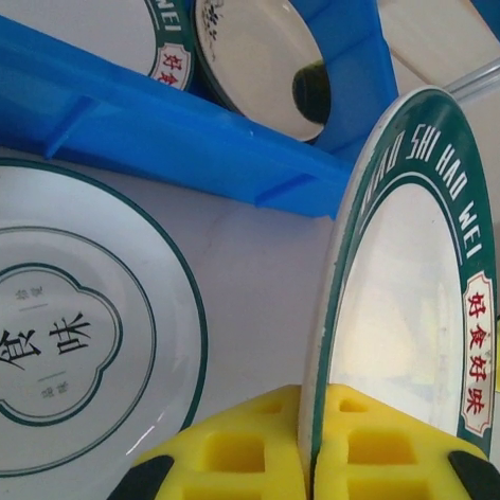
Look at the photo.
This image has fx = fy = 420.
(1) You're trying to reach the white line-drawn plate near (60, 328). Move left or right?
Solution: left
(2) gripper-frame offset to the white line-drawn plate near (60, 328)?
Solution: 12.6 cm left, then 5.3 cm down, then 10.2 cm forward
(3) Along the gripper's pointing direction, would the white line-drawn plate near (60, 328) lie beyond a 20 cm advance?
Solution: no
